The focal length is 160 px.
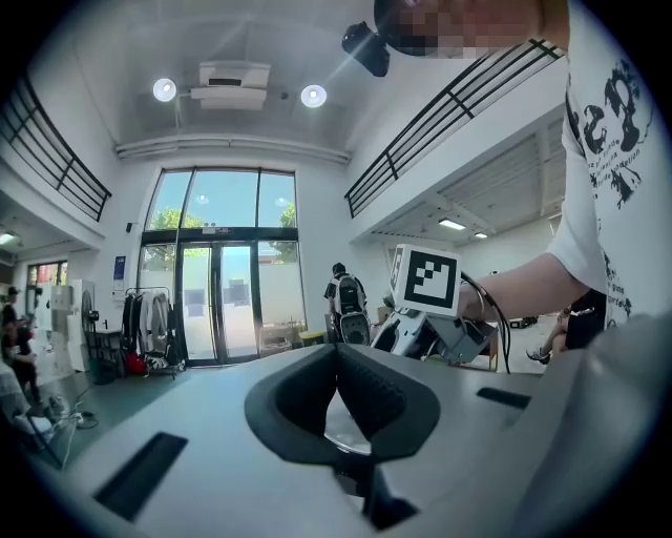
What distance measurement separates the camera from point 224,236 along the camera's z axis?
356.0cm

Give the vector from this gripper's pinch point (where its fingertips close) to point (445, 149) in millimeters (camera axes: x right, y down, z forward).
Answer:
(1800, -1998, 1832)

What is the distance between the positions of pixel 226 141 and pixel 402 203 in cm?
514.7

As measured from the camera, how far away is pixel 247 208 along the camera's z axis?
4002 mm

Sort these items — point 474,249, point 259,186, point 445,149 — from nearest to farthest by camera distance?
point 445,149, point 259,186, point 474,249

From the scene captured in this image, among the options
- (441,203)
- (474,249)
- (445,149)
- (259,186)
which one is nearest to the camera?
(445,149)

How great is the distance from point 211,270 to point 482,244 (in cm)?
1006.3

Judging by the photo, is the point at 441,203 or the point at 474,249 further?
the point at 474,249

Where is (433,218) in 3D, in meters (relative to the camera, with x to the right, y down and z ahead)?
(2.881, -1.470, 4.164)

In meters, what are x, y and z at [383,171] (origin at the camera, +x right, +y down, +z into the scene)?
(1.174, -2.355, 3.464)

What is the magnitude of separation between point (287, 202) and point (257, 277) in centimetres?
244.1

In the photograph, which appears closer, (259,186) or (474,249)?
(259,186)

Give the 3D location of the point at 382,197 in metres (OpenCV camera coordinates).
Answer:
(1.089, -1.645, 3.436)

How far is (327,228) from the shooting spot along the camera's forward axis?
459.0 centimetres

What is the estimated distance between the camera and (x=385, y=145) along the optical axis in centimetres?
335.4

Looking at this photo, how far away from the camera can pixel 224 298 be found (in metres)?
3.36

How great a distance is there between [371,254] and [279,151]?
456.8cm

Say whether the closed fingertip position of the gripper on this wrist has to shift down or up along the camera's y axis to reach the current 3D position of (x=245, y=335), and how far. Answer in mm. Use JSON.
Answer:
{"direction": "down", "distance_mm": 1616}

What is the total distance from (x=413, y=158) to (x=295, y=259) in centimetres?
373.7

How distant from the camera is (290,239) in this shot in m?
4.28

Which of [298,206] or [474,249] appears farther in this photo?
[474,249]

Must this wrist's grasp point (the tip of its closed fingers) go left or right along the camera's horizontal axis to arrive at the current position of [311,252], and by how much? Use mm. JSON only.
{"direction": "left", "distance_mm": 677}

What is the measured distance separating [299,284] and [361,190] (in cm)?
325.6

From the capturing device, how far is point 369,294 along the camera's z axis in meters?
4.74

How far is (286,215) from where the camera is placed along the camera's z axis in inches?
174.60

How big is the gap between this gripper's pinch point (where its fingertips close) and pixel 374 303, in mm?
4900

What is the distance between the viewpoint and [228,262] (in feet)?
11.67
